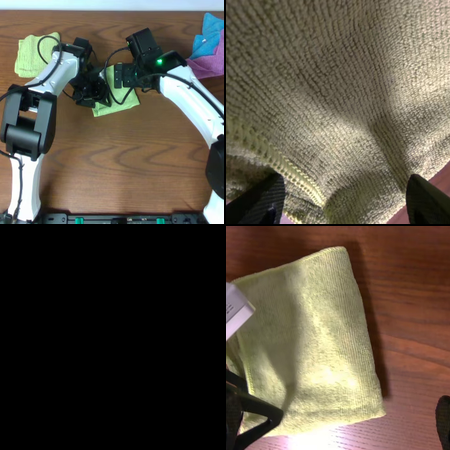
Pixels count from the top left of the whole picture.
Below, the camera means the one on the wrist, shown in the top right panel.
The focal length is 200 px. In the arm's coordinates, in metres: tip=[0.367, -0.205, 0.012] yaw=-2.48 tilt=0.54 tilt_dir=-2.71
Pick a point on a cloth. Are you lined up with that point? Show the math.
Cloth: at (348, 93)
Spot straight below the gripper: (331, 168)
Gap right in the picture ≈ 0.008 m
Gap up in the picture ≈ 0.041 m
Picture right, in the arm's axes = (cos(yaw), sin(yaw)) = (cos(-2.48), sin(-2.48)) = (-0.789, -0.614)
Picture up, in the arm's axes = (-sin(yaw), cos(yaw)) = (0.614, -0.789)
Move = gap right × picture right + gap up × picture up = 0.008 × (-0.789, -0.614) + 0.041 × (0.614, -0.789) = (0.019, -0.037) m
Target = tip + move = (0.367, -0.205) + (0.019, -0.037) = (0.386, -0.242) m
Distance to move = √(0.019² + (-0.037)²) = 0.042 m
Lined up (within 0.02 m)? 0.042 ≥ 0.02, so no
